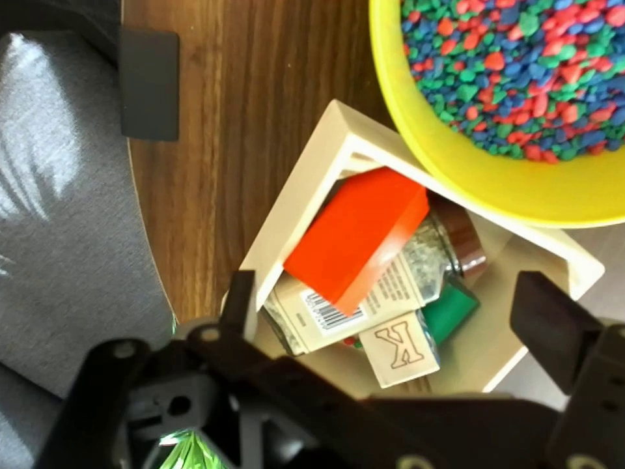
1. How far into the scene is the letter cube at pixel (400, 352), counting from the camera?
1: 92.3 cm
2: 46.2 cm
3: 11.6 cm
4: 23.1 cm
4
2. How far is the box at pixel (304, 185) from me, looking through this camera?
1: 21.3 cm
2: 46.5 cm
3: 9.8 cm
1
3. Which is farther from the spot the photo was taken from, the red-orange block at pixel (358, 234) or the spot at pixel (57, 182)?
1: the red-orange block at pixel (358, 234)
2: the spot at pixel (57, 182)
2
4. How far is the spot at pixel (134, 270) from me, looking through this camera?
1: 98.8 cm
2: 469.5 cm
3: 1023.8 cm
4: 215.3 cm
1
5. Find the distance between the spot at pixel (619, 383) and the camera.
1: 9.2 cm
2: 1.9 cm
3: 4.2 cm
4: 0.9 cm
1
6. For this photo, is the spot at pixel (247, 97) or the spot at pixel (590, 107) closer to the camera?
1: the spot at pixel (590, 107)
2: the spot at pixel (247, 97)
1
7. How far does the spot at pixel (86, 319) lie from the point of view of this shot?
1: 159.8 cm
2: 245.4 cm
3: 104.1 cm
3
8. At what distance from the camera does the spot at pixel (580, 331) appear?
1: 24.8 cm
2: 12.7 cm
3: 48.5 cm
4: 94.8 cm
2
